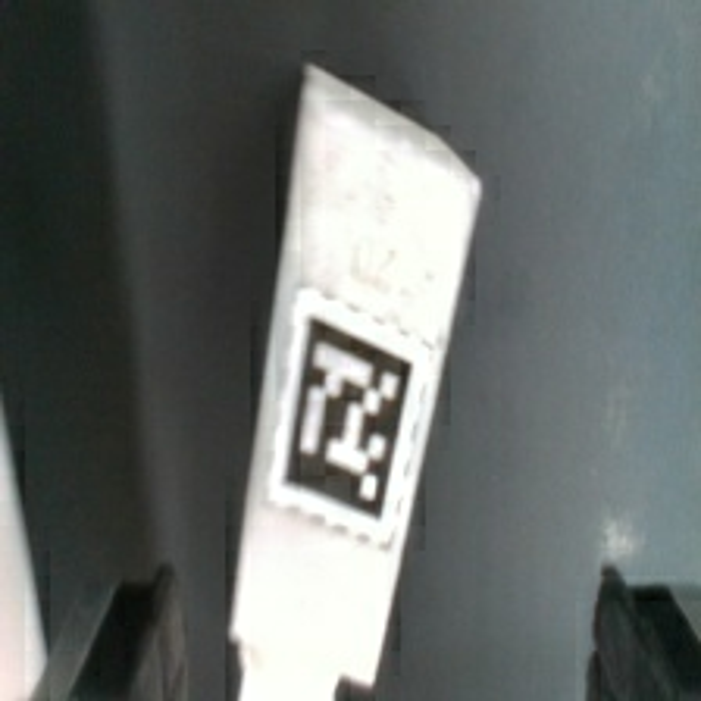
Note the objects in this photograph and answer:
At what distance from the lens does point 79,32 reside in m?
0.099

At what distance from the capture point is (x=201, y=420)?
0.390ft

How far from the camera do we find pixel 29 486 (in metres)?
0.118

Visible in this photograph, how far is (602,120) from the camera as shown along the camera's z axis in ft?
0.366

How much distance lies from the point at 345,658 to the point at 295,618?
0.011 metres

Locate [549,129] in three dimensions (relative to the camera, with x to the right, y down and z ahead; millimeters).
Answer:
(43, -27, 111)

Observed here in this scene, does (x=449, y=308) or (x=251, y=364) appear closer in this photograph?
(x=449, y=308)

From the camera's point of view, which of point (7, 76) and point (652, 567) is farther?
point (652, 567)

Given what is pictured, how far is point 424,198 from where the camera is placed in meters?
0.081

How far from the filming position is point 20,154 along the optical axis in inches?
4.07

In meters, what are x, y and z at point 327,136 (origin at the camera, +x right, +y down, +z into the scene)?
(-0.005, -0.019, 0.078)

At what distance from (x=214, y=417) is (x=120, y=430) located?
0.072 feet

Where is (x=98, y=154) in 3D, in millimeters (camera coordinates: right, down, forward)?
(-54, -23, 105)

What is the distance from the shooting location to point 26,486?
0.118 metres

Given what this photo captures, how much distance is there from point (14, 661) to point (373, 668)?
0.097m

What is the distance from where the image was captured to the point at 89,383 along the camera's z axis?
0.377 feet

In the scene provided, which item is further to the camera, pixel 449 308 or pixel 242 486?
pixel 242 486

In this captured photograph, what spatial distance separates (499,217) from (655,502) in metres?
0.066

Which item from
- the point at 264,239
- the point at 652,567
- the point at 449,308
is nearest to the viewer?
the point at 449,308

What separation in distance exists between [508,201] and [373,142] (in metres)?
0.048

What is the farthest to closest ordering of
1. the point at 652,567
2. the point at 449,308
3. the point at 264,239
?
the point at 652,567 > the point at 264,239 > the point at 449,308

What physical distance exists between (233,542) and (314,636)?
0.124 feet

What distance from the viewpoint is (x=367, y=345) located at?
0.281 ft
